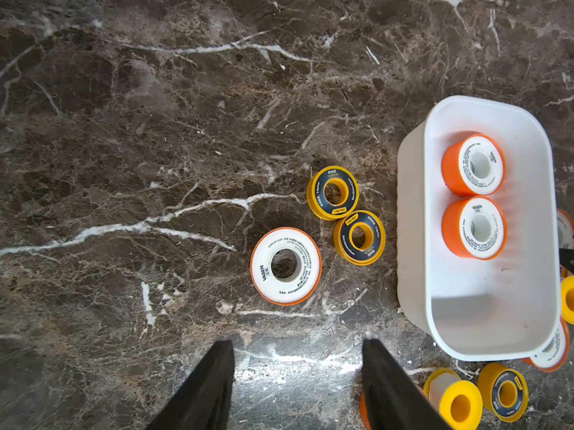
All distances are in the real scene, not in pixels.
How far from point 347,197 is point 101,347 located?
0.894ft

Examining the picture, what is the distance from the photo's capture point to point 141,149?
0.811 ft

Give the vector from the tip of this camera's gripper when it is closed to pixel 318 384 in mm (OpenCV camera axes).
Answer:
(31, 121, 164)

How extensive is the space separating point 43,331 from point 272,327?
0.668ft

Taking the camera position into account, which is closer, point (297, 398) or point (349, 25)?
point (297, 398)

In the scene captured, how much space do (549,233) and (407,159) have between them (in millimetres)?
169

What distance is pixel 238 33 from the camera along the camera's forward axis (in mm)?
274

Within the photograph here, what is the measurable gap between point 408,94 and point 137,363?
414mm

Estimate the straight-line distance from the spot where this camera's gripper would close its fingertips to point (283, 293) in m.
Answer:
0.143

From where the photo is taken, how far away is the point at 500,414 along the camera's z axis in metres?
0.275

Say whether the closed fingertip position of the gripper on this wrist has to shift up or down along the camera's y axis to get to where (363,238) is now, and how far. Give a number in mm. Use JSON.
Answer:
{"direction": "up", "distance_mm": 24}

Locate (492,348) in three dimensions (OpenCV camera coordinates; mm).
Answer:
(211, 127, 238)

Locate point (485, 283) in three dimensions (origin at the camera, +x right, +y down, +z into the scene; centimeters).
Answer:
(25.5, 8.2, 30.0)

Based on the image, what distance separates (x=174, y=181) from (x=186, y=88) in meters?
0.094

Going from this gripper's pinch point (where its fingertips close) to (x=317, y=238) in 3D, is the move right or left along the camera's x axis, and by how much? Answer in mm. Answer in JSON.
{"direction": "right", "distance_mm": 31}

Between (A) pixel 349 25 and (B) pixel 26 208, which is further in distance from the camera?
(A) pixel 349 25

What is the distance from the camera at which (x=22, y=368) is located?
0.714 ft

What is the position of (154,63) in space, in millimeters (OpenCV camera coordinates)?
(-137, -147, 256)

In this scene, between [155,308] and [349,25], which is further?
[349,25]

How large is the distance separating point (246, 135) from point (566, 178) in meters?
0.468

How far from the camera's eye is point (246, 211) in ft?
0.854

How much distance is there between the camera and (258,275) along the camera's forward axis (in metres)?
0.234

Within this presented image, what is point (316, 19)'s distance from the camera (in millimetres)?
292

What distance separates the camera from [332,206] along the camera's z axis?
0.259m

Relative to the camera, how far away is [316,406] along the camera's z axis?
256 mm
